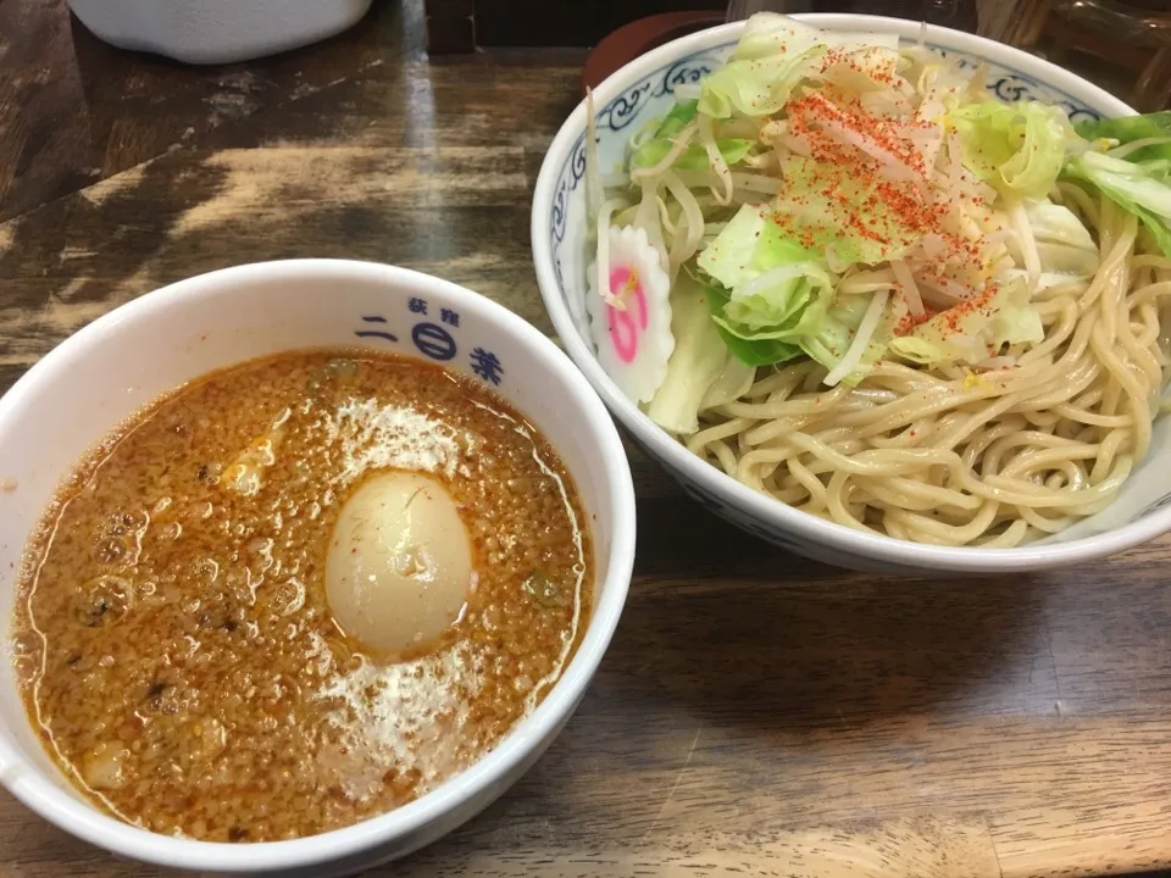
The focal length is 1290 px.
Question: Checking: how far is the boiled egg at (398, 562) from my camera right now in metres? Use a full sentence.
Answer: The camera's distance to the boiled egg at (398, 562) comes out to 0.353 m.

Question: If you stretched a string from the spicy dipping broth at (300, 594) straight to the boiled egg at (398, 562), how long would it be in metres? Use a full sentence.
Answer: The distance of the spicy dipping broth at (300, 594) from the boiled egg at (398, 562) is about 0.029 m.

Question: Now find how far the spot at pixel (653, 701) is from the spot at pixel (672, 610). Give it in metres. Use a full sentence.
Answer: The spot at pixel (672, 610) and the spot at pixel (653, 701) are 0.032 m apart.

Question: Based on this photo, what's the distance between the spot at pixel (132, 271) and the spot at pixel (993, 268) in metres? Use a full sentence.
Answer: The distance separating the spot at pixel (132, 271) and the spot at pixel (993, 268) is roughly 0.317 m.

Question: Pick the nearer of the spot at pixel (993, 268) and the spot at pixel (132, 271). Use a full sentence.
Answer: Of the spot at pixel (993, 268) and the spot at pixel (132, 271), the camera is closer to the spot at pixel (993, 268).

Question: The spicy dipping broth at (300, 594) — depth in metres? Use a full sentence.
Answer: The spicy dipping broth at (300, 594) lies at roughly 0.357 m from the camera.

Question: I want to know how far the spot at pixel (653, 701) is from the camera. Give it in metres. Use a full sentence.
Answer: The spot at pixel (653, 701) lies at roughly 0.391 m from the camera.

